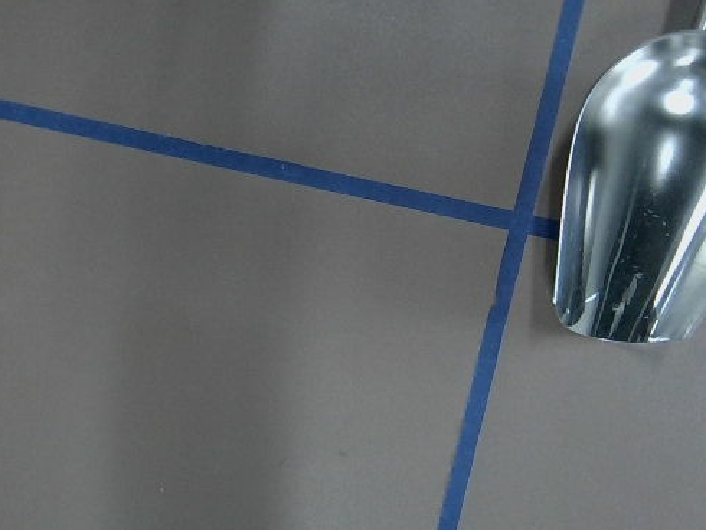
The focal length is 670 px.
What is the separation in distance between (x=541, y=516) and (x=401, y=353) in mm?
113

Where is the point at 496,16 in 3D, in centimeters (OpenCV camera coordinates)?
(7.2, -12.6, 34.6)

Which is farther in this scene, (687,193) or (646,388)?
(646,388)

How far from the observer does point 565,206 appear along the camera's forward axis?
0.330 metres

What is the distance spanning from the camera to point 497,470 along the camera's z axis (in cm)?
35.0

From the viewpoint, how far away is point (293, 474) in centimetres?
34.8

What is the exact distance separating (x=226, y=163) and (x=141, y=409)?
138 millimetres

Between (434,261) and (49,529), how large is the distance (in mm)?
250

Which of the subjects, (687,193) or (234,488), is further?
(234,488)

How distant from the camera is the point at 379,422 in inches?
13.73

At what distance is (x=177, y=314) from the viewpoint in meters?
0.346

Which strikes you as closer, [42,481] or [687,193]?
[687,193]

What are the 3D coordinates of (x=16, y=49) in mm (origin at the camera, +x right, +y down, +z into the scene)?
(-176, -113, 342)

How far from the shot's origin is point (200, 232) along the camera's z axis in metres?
0.346

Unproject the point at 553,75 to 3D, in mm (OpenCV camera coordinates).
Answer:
(102, -96, 348)

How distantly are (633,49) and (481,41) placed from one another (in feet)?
0.250

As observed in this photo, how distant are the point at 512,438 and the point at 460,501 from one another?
0.141ft

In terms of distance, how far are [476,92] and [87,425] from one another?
26.8cm

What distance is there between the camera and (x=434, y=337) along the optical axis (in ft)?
1.144

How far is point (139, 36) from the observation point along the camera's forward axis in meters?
0.343

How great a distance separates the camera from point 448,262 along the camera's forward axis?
1.142ft
